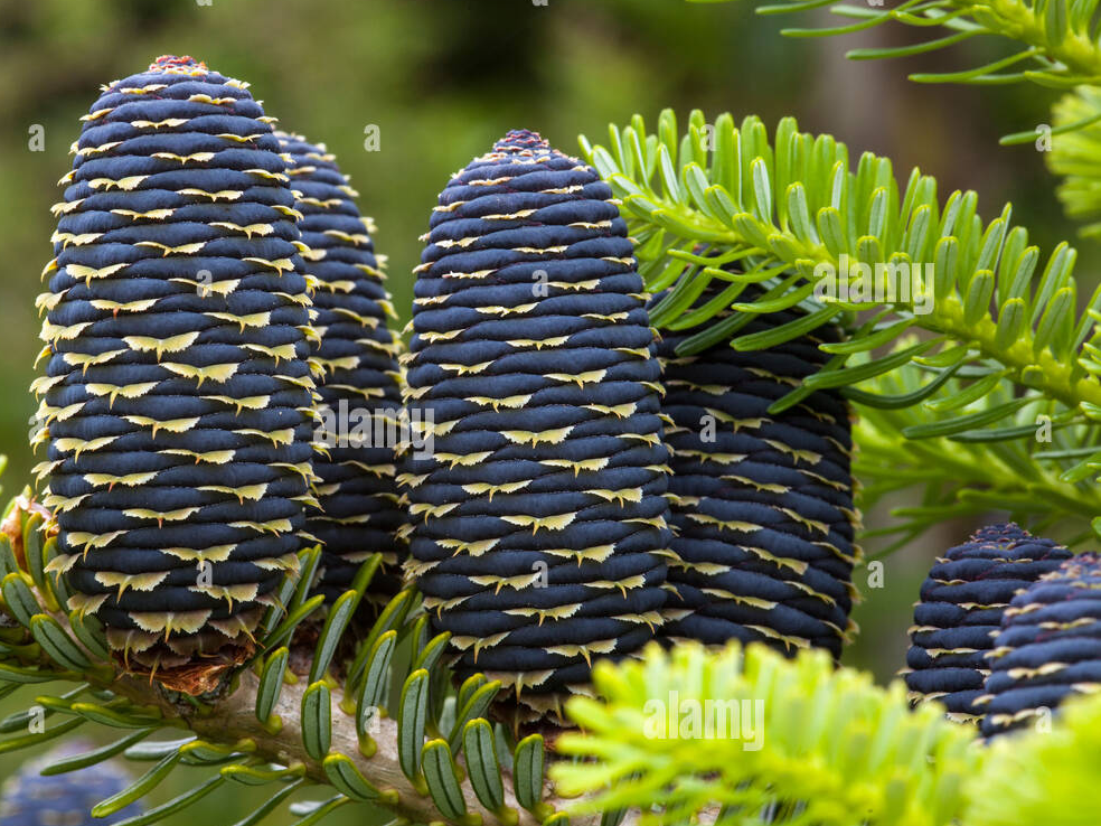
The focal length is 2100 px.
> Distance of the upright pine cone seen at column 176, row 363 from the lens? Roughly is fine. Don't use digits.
Twenty-two centimetres
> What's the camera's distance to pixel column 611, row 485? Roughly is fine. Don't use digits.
Twenty-two centimetres
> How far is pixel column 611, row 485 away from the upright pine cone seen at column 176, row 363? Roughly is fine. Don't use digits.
Five centimetres
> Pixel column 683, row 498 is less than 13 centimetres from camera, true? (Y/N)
N
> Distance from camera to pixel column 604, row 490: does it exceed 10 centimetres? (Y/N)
Y
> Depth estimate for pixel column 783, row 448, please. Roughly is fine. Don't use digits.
Twenty-four centimetres
